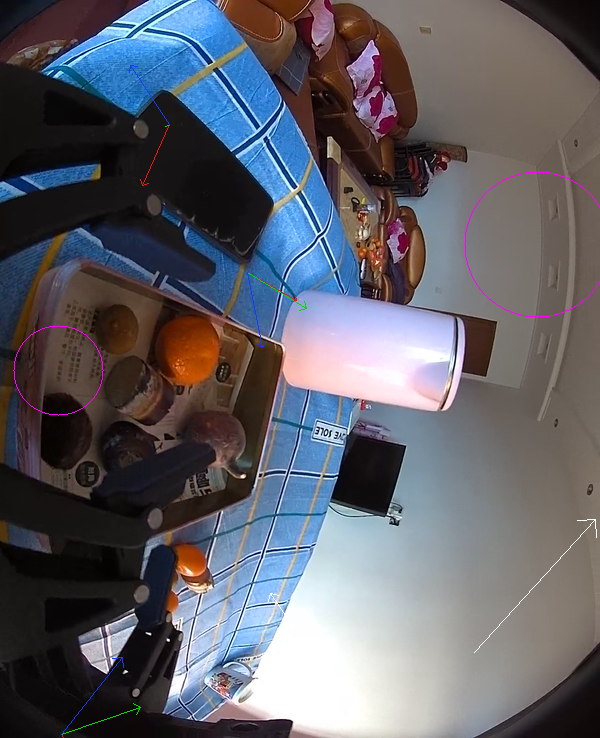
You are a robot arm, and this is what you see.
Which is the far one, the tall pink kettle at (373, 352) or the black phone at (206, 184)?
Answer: The tall pink kettle is further away.
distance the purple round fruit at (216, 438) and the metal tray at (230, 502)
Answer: 0.068 metres
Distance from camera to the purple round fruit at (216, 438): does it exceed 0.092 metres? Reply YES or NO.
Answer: YES.
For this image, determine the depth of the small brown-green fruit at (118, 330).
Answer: I'd say 0.132 metres.
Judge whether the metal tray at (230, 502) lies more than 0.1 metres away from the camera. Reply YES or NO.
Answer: YES.
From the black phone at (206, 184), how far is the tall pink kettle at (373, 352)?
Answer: Somewhere around 0.235 metres.
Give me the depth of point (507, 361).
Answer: Looks like 3.340 metres.
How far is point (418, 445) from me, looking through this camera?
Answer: The depth is 2.323 metres.
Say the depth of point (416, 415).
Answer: The camera is 2.845 metres from point (416, 415).
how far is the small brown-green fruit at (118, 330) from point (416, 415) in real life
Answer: Roughly 3.191 metres.
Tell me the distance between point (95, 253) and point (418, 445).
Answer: Approximately 2.717 metres.
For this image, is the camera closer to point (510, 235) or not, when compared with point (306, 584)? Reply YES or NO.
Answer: NO.
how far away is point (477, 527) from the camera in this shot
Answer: It's roughly 1.341 metres from the lens.
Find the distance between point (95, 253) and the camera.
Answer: Its depth is about 0.126 metres.
